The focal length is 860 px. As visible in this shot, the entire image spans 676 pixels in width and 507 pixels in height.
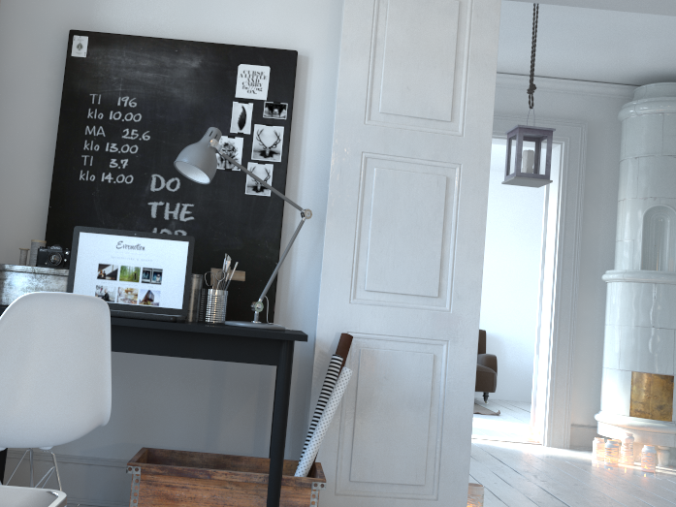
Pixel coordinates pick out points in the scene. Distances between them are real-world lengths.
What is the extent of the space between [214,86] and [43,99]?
2.37 feet

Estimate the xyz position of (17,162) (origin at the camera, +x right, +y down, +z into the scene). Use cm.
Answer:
(-132, -38, 348)

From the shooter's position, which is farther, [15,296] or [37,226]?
[37,226]

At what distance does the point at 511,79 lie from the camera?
671 centimetres

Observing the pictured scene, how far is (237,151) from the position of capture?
3.50 meters

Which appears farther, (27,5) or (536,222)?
(536,222)

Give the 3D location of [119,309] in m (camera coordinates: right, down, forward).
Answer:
(-0.79, 0.20, 3.10)

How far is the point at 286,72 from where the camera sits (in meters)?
3.54

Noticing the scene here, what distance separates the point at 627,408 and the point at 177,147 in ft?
13.4

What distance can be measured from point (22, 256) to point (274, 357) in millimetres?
1127

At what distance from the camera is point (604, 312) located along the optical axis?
6730mm

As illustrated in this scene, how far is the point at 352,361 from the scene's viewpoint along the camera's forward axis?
3.39m

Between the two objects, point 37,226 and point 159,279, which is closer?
point 159,279

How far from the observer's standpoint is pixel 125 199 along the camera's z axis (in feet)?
11.3

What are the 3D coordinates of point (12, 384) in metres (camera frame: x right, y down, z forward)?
(-0.83, 0.33, 2.16)

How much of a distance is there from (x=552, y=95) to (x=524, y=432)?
8.63 feet

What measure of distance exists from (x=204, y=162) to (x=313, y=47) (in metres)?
0.90

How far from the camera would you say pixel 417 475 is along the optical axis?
11.2 feet

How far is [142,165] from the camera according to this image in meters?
3.46

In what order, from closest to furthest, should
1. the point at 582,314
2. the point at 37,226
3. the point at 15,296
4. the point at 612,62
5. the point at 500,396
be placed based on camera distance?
the point at 15,296
the point at 37,226
the point at 612,62
the point at 582,314
the point at 500,396

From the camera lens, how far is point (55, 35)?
11.6ft

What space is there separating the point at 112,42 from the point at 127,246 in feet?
3.10

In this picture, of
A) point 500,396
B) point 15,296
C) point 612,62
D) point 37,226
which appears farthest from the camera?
point 500,396
